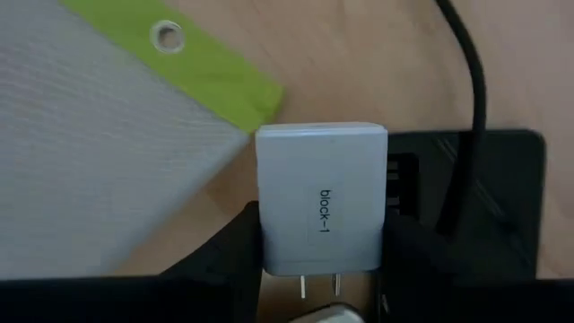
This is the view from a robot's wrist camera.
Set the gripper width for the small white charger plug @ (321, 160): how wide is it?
3.6 centimeters
